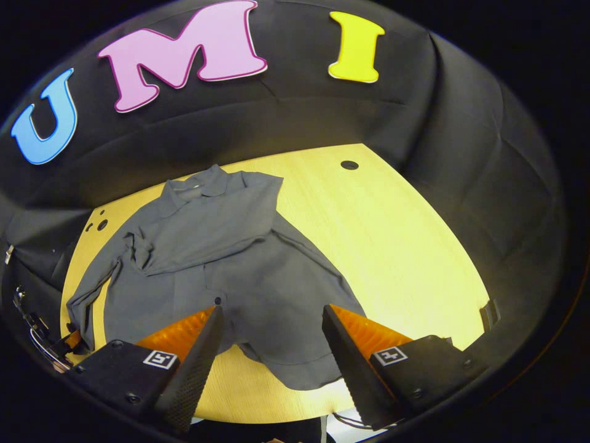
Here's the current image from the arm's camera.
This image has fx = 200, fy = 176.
The estimated depth of point (x=200, y=104) from the camera is 33.9 centimeters.
Of point (x=410, y=241) and point (x=230, y=325), the more remote from the camera is point (x=410, y=241).
Of the pair point (x=396, y=346) and point (x=403, y=251), the one farther out is point (x=403, y=251).
The picture puts point (x=207, y=195) at a depth of 48.1 centimeters.
In this image, the depth of point (x=422, y=303) is roughly 26.9 centimeters.
